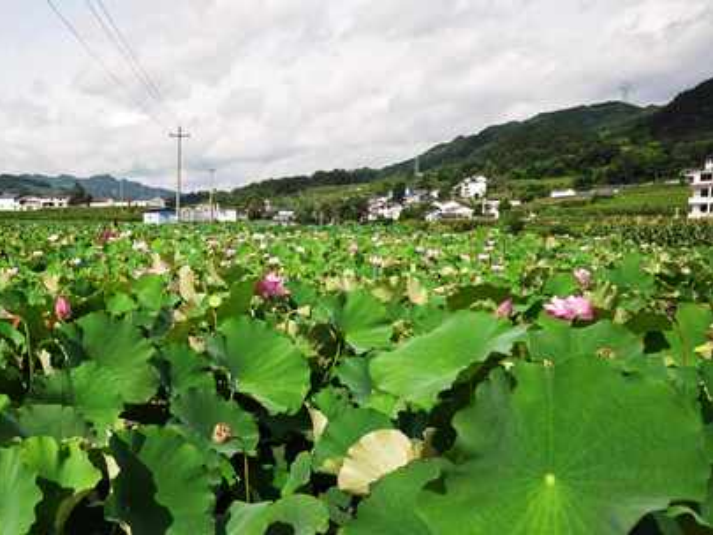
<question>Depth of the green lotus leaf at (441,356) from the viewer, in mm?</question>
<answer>around 2860 mm</answer>
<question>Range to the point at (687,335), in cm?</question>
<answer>around 289.3 cm</answer>
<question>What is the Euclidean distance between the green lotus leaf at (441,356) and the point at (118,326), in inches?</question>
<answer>around 39.2 in</answer>
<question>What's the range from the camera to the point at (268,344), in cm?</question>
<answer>around 288.0 cm</answer>
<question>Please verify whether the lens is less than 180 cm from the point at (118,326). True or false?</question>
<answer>false</answer>
